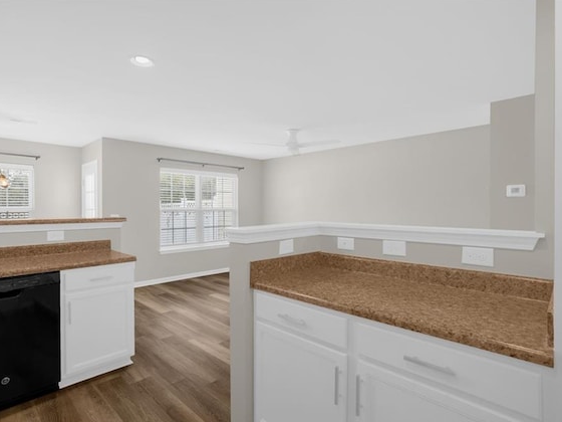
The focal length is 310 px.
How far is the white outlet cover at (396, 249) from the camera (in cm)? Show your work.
Edge pixels: (382, 247), (406, 249)
Physical size ≈ 13.8 cm
Size in pixels = √((406 − 382)² + (249 − 247)²) = 24 px
Depth = focal length × physical size ÷ size in pixels = 310 × 13.8 ÷ 24 = 178.2 cm
